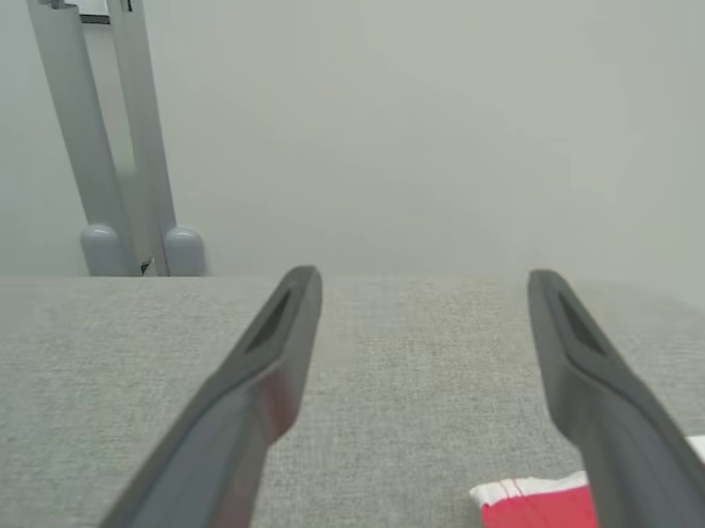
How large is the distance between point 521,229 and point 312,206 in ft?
0.841

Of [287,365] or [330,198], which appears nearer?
[287,365]

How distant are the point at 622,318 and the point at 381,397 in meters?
0.181

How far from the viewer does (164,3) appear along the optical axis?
1.570 ft

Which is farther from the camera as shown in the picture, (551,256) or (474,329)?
(551,256)

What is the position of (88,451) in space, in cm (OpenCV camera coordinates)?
(-10.5, 7.5, 22.3)

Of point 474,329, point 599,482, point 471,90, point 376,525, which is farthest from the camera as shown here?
point 471,90

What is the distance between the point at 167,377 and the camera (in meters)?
0.260

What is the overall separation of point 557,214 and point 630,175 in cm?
9.6

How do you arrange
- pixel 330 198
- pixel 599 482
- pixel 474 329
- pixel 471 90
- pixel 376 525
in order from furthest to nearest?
pixel 330 198 → pixel 471 90 → pixel 474 329 → pixel 376 525 → pixel 599 482

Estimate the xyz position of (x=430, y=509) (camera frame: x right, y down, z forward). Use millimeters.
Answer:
(31, 96, 206)

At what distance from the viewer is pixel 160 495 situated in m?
0.067

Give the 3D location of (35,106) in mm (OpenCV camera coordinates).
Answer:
(-309, -155, 532)

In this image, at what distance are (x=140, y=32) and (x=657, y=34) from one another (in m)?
0.515

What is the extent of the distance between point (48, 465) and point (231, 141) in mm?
396

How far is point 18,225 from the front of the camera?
0.602 metres

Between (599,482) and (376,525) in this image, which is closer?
(599,482)

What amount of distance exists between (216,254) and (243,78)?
0.213 metres

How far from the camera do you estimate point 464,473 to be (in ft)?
0.723

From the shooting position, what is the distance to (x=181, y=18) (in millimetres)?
486

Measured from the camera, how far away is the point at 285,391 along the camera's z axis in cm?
8.7

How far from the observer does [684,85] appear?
535mm

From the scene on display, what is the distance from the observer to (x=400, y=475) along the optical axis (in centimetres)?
21.8
